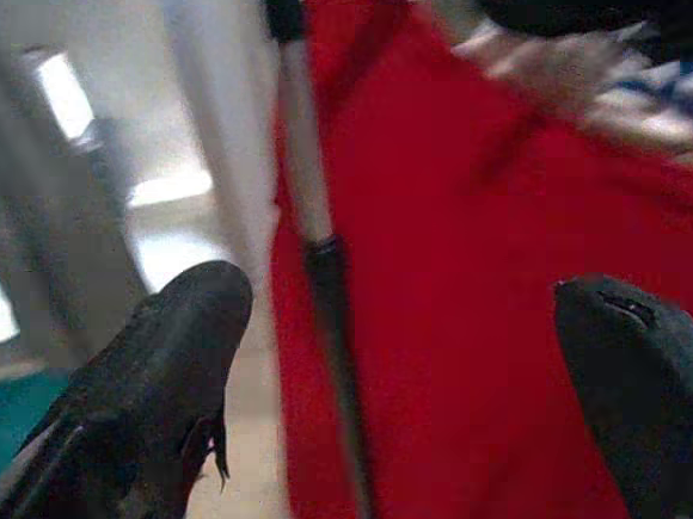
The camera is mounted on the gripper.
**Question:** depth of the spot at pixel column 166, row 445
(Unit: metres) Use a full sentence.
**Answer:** Relative to the camera, the spot at pixel column 166, row 445 sits at a depth of 0.066 metres.

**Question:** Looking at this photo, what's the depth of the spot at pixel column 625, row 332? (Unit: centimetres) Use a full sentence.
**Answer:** The distance between the lens and the spot at pixel column 625, row 332 is 7.6 centimetres.

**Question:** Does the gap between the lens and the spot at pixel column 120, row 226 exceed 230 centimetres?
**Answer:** no

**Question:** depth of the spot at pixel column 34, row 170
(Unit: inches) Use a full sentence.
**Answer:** From the lens, the spot at pixel column 34, row 170 is about 33.3 inches away.

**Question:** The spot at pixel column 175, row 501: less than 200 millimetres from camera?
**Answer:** yes

